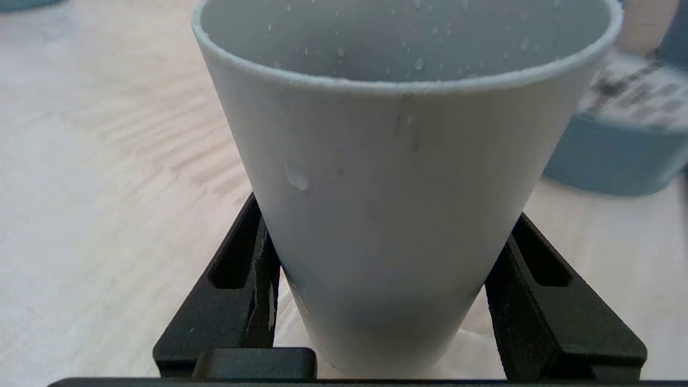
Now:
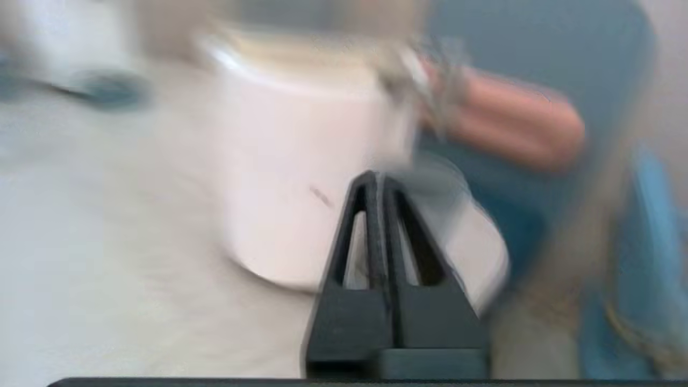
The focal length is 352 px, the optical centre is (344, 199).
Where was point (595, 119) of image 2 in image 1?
out of view
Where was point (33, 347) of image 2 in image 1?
[68, 305]
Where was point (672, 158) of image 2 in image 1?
out of view
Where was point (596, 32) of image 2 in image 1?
out of view
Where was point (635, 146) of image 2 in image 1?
out of view
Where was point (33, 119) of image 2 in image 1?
out of view
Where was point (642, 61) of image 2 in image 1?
out of view
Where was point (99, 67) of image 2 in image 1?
out of view
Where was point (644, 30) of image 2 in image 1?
out of view
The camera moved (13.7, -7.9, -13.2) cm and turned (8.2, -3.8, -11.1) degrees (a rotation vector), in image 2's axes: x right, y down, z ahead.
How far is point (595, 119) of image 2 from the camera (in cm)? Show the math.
Match in image 1: out of view, so can't triangulate
Depth by eye ~ 102.5 cm
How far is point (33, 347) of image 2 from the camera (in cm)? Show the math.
Match in image 1: (68, 305)
Lens distortion: small
Corrected for the turn = (68, 305) rotated by (-8.2, 3.8, 11.1) degrees = (74, 301)
Shift in y = 301 - 347 = -46 px
Pixels from centre = 301 - 199 = 102 px
Depth = (focal length * move down - pixels from centre * move ahead) / shift = (352 * (-7.9) - 102 * (-13.2)) / (-46) = (-2780.8 - (-1346.4)) / (-46) = -1434.4 / (-46) = 31.2 cm
